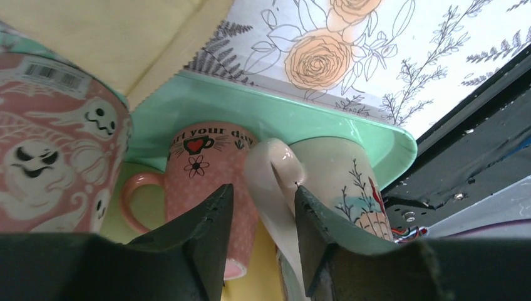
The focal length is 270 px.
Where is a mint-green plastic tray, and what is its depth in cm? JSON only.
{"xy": [263, 120], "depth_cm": 18.6}
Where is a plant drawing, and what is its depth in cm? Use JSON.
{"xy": [354, 189], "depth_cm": 18.0}
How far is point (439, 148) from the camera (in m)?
0.236
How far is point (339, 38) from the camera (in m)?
0.147
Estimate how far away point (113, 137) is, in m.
0.151
